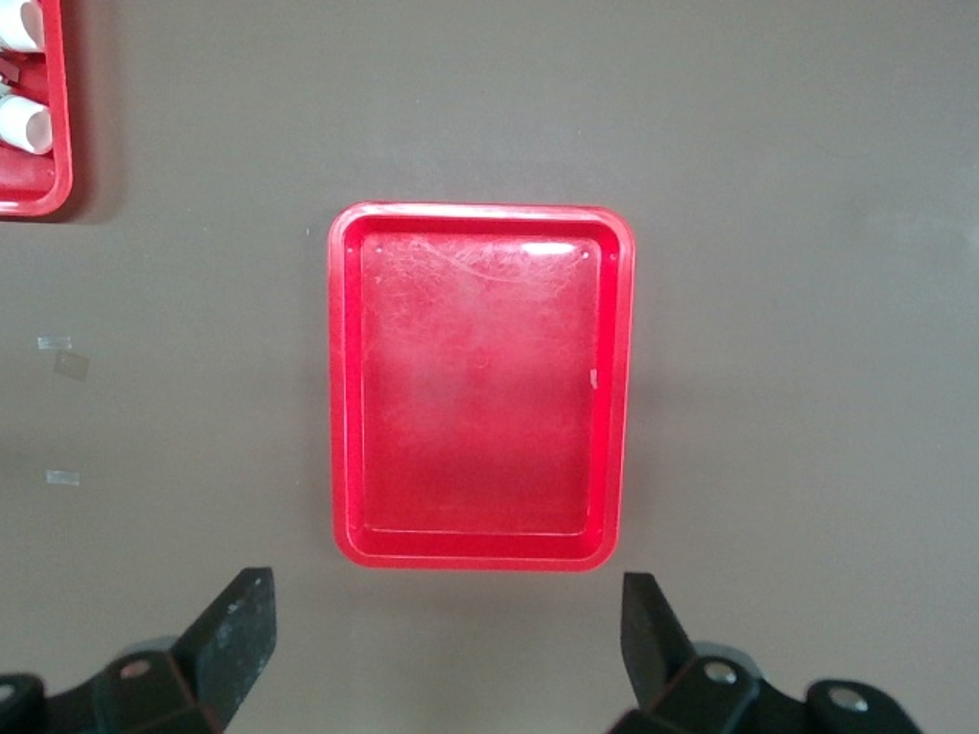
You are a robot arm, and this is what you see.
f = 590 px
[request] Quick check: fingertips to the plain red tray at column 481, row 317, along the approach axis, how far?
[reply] 15.6 inches ahead.
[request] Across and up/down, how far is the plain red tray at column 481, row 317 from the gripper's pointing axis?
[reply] Move the gripper 0.1 inches to the right and 2.5 inches up.
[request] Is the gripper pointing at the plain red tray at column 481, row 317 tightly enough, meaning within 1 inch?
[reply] no
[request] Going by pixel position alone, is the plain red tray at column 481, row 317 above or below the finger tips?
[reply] In the photo, the plain red tray at column 481, row 317 is above the finger tips.
